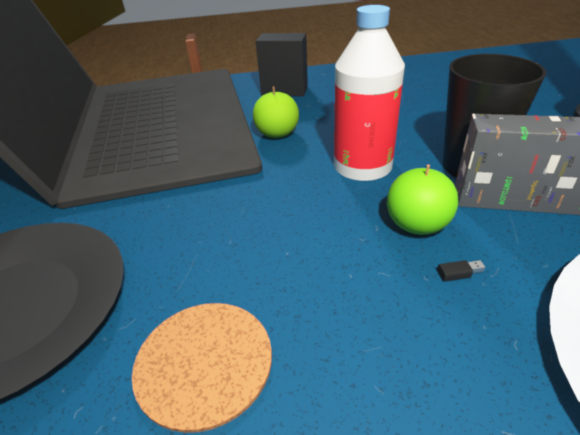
How far does the laptop seen at <110, 123> lie from the point of view of this shot (inches)? About 23.1 inches from the camera.
Quick check: how far is the box seen at <283, 63> from the bottle seen at <367, 98> (inches)? About 10.5 inches, straight-line.
what depth is the point at <409, 188> at
Report lengths in inches. Somewhere near 14.1 inches.
From the camera, how far is the bottle seen at <367, 98> (inches)? Roughly 15.8 inches from the viewpoint.
Of the two, the box seen at <283, 63> and the coaster seen at <201, 367>, which one is farther back? It would be the box.
Please report the distance between the lens and the point at <509, 75>. Report lengths in inches. Its depth is about 16.9 inches.
